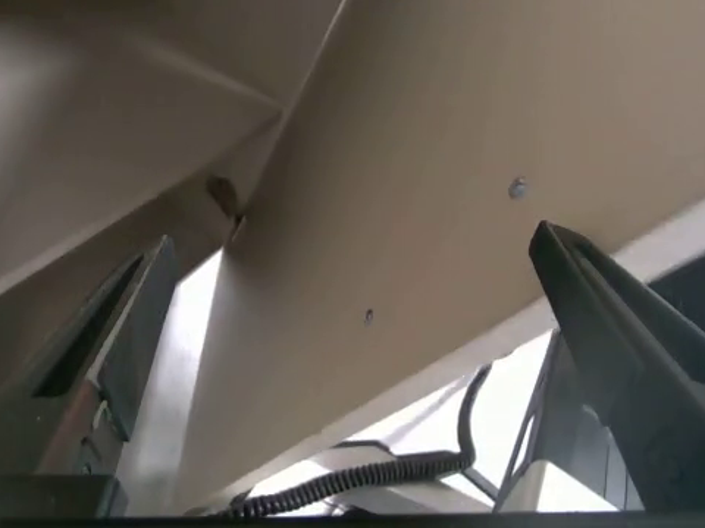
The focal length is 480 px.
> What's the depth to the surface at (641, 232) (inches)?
5.0 in or so.
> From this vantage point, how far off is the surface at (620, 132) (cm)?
About 14.6 cm from the camera.
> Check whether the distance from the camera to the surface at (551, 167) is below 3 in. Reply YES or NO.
NO
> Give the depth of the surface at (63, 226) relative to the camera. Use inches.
13.3 in from the camera.
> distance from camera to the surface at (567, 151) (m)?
0.161 m.
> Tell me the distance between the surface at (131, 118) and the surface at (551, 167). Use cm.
~38.4 cm
